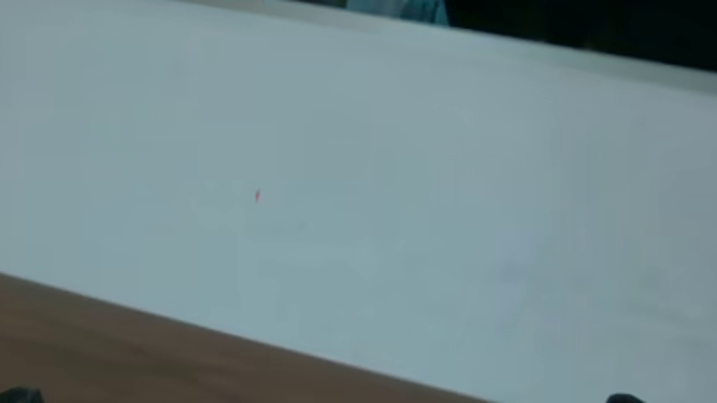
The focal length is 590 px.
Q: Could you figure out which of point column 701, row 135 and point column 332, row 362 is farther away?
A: point column 332, row 362
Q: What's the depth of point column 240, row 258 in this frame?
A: 0.654 m
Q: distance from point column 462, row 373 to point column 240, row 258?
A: 0.276 m
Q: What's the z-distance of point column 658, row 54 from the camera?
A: 0.595 m
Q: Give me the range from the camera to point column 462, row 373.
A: 0.644 m
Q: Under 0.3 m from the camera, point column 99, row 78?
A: no
